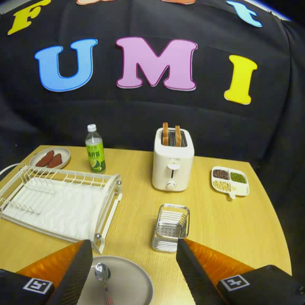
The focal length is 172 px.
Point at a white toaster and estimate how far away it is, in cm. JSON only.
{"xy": [173, 161], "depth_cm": 48.7}
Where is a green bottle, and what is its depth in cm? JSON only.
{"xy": [94, 150], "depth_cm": 57.4}
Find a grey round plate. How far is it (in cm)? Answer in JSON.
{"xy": [126, 288], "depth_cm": 29.6}
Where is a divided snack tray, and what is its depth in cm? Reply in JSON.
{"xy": [229, 181], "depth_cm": 57.6}
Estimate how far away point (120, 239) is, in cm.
41.7
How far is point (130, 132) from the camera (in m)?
0.812
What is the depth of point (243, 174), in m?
0.607
